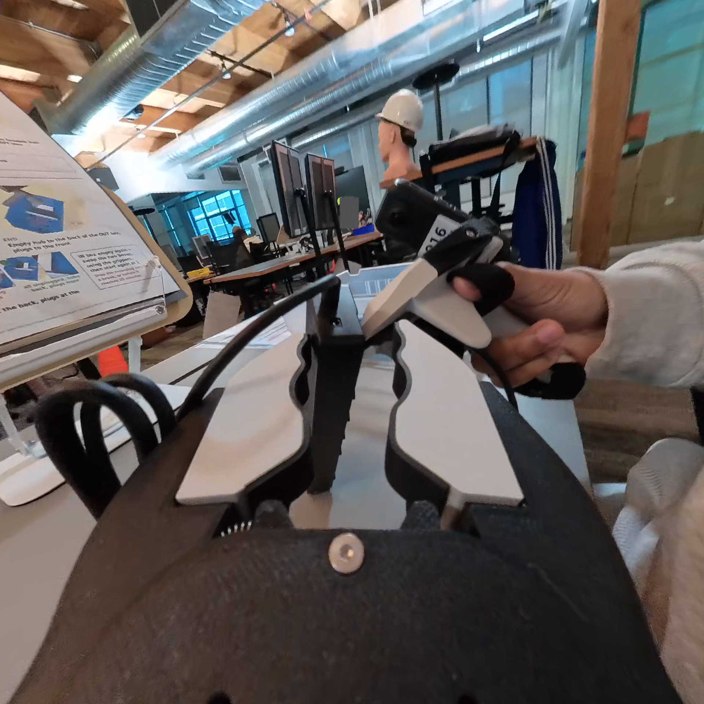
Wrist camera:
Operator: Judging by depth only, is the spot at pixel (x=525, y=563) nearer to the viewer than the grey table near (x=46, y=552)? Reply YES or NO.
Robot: YES
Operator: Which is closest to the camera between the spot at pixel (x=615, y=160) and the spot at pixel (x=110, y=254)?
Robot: The spot at pixel (x=110, y=254)
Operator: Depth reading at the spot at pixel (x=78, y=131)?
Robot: 359.6 centimeters
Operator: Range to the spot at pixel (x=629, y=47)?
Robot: 182.0 centimeters
